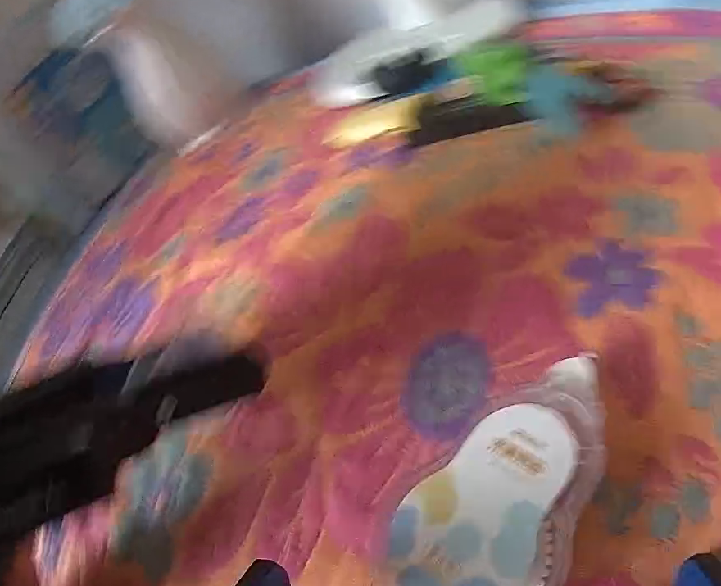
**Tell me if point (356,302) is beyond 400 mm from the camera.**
no

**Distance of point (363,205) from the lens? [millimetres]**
235 mm

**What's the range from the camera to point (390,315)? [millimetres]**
177 mm

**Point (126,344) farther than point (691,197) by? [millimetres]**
122 mm

